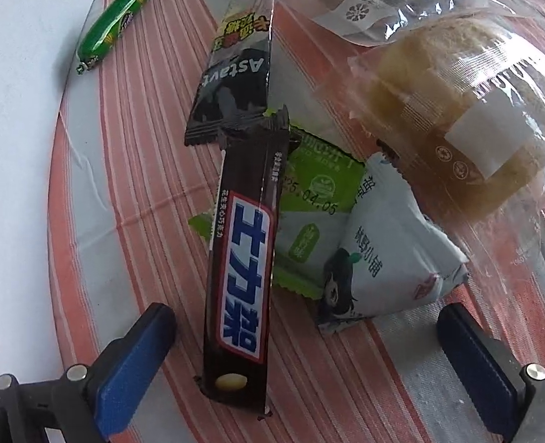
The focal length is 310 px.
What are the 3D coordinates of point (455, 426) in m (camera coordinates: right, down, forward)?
(0.073, 0.087, 0.091)

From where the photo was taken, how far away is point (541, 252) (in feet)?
0.351

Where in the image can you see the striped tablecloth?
[351, 434]

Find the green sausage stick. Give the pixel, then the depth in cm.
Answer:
[115,22], 16.5 cm

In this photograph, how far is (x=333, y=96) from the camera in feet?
0.464

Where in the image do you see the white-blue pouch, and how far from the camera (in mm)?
[381,258], 86 mm

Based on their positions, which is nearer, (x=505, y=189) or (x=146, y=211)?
(x=505, y=189)

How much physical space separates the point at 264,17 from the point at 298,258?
4.88 inches

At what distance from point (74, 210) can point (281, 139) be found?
11.6cm

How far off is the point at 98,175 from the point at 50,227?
0.133 ft

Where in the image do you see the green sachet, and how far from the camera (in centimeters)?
(316,193), 10.8 centimeters

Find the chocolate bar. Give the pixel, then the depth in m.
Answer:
(245, 253), 0.092 m

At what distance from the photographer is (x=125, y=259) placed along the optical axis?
4.99 inches

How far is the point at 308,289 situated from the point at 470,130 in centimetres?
7.7

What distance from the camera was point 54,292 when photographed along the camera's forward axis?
0.126m

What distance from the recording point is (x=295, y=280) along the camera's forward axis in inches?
4.27

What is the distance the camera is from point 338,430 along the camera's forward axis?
3.86 inches

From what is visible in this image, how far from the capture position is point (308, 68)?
149 millimetres

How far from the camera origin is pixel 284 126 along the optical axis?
0.331ft

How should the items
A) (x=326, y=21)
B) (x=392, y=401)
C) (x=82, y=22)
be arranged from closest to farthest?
(x=392, y=401)
(x=326, y=21)
(x=82, y=22)

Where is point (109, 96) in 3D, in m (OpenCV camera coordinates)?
(-0.101, -0.074, 0.159)

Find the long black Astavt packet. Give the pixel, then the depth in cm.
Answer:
(245, 42), 13.8 cm

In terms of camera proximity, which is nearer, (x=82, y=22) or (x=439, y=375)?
(x=439, y=375)
